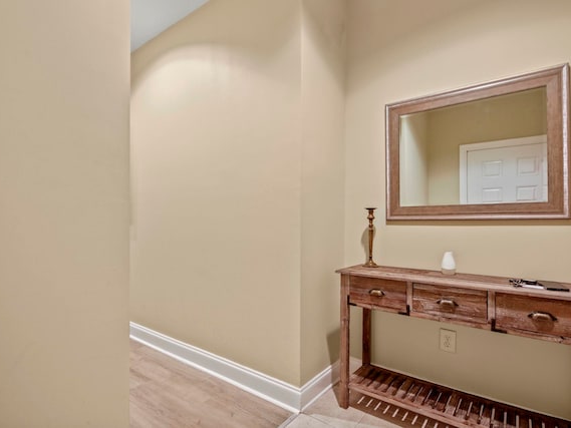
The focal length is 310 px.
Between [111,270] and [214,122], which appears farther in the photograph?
[214,122]

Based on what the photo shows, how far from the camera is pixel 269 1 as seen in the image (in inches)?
73.7

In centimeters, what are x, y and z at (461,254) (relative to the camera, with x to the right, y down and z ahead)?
(98, 22, 170)

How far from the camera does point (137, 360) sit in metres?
2.31

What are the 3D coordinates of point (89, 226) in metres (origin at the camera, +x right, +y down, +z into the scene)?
(-0.53, 0.03, 0.85)

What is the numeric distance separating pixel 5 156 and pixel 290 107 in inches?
53.2

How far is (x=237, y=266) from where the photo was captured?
202cm

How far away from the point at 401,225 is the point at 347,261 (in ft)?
1.47

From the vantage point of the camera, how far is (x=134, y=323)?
107 inches

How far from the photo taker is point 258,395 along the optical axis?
1.87 meters

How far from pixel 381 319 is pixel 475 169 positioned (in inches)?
41.9

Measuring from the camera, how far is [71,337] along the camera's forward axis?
81 cm

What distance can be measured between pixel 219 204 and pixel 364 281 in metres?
1.09

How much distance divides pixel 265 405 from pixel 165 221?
5.05 ft

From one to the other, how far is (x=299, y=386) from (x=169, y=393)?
816mm

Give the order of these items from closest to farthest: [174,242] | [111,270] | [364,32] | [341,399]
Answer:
[111,270], [341,399], [364,32], [174,242]

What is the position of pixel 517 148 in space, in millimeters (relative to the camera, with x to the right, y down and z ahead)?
(1184, -333, 1555)

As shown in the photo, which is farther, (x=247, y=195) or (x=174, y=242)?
(x=174, y=242)

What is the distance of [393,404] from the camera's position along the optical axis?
1575 millimetres

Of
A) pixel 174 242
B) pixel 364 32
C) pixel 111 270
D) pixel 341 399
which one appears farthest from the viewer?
pixel 174 242

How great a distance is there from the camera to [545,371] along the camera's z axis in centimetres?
150

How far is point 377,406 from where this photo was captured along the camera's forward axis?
172 centimetres
